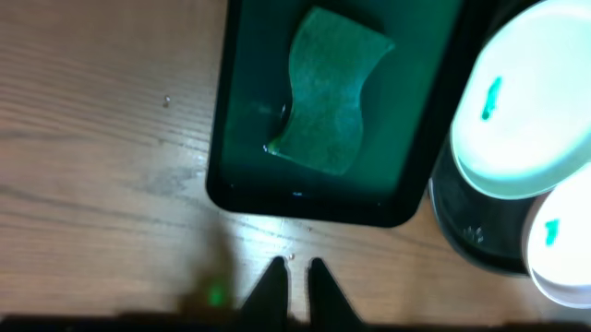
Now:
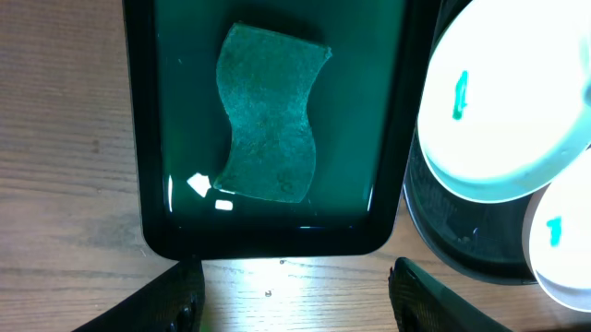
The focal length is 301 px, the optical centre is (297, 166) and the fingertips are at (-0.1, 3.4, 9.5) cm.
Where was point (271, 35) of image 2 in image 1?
[347, 22]
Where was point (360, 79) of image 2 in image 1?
[408, 73]
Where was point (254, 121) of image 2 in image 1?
[315, 97]
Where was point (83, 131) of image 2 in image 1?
[157, 86]
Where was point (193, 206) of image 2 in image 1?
[244, 165]
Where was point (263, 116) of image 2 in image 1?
[325, 93]
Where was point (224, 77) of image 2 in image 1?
[298, 54]
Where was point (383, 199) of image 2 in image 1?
[412, 182]
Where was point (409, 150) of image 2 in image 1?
[444, 140]
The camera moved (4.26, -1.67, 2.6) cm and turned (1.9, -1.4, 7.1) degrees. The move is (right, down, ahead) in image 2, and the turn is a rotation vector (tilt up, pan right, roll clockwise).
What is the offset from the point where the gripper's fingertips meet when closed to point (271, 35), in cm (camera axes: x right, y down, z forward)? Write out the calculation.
Same point in image 1: (347, 22)
Lens distortion: small
With the camera's turn undone = (347, 22) rotated by (-1.9, 1.4, -7.1) degrees = (336, 28)
Parallax in x = 336 - 271 = 65 px
Pixels from centre = 336 - 297 = 39 px
Depth = (focal length * move right - pixels from centre * move ahead) / parallax = (301 * 4.26 - 39 * 2.6) / 65 = (1282.26 - 101.4) / 65 = 1180.86 / 65 = 18.2 cm
Right of the camera = (x - centre x) * depth / focal length = (271 - 297) * 18.2 / 301 = -1.6 cm
Down from the camera = (y - centre y) * depth / focal length = (35 - 166) * 18.2 / 301 = -7.9 cm
Offset = (right, down, depth) - fingertips = (-1.6, -7.9, 18.2) - (-0.1, 3.4, 9.5) = (-1.5, -11.3, 8.7) cm
Would closing now pinch that exact spot? no
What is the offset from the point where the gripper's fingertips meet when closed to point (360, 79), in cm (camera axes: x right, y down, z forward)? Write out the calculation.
Same point in image 1: (408, 73)
Lens distortion: small
With the camera's turn undone = (408, 73) rotated by (-1.9, 1.4, -7.1) degrees = (403, 70)
Parallax in x = 403 - 360 = 43 px
Pixels from centre = 403 - 297 = 106 px
Depth = (focal length * move right - pixels from centre * move ahead) / parallax = (301 * 4.26 - 106 * 2.6) / 43 = (1282.26 - 275.6) / 43 = 1006.66 / 43 = 23.4 cm
Right of the camera = (x - centre x) * depth / focal length = (360 - 297) * 23.4 / 301 = 4.9 cm
Down from the camera = (y - centre y) * depth / focal length = (79 - 166) * 23.4 / 301 = -6.8 cm
Offset = (right, down, depth) - fingertips = (4.9, -6.8, 23.4) - (-0.1, 3.4, 9.5) = (5.0, -10.2, 13.9) cm
Would closing now pinch that exact spot? no
